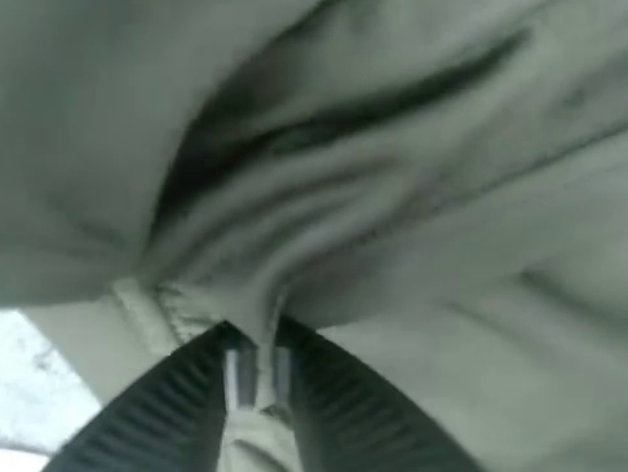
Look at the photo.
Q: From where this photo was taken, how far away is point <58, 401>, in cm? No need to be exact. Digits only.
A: 14
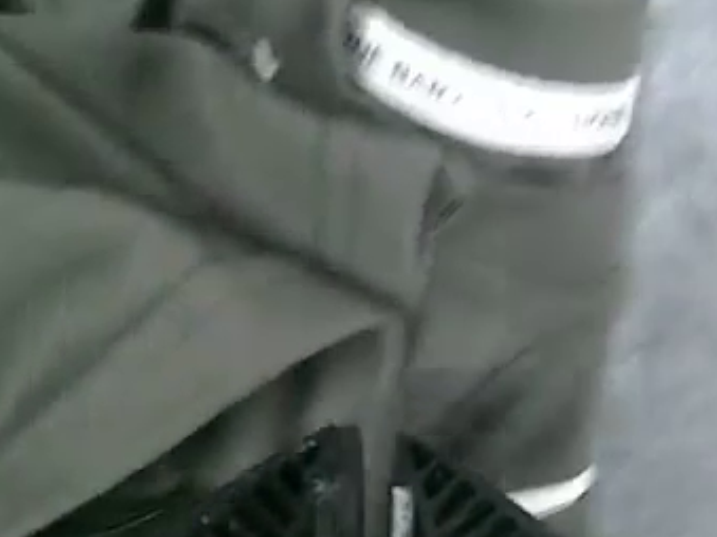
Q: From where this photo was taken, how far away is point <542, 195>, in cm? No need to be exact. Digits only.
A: 15
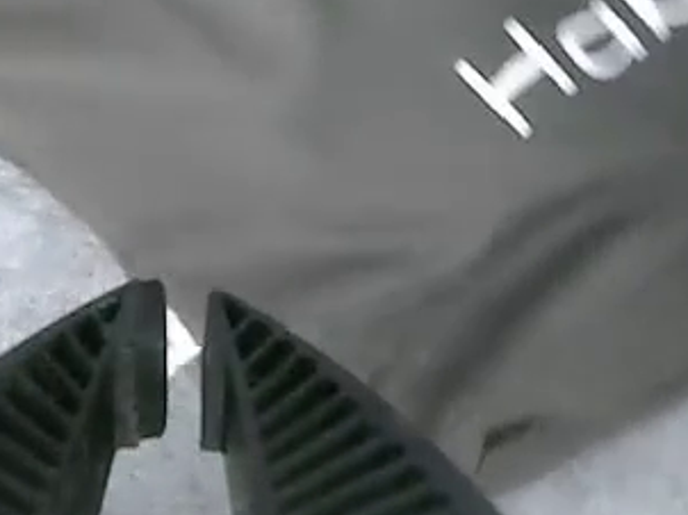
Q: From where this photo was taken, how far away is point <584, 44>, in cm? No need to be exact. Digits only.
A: 22
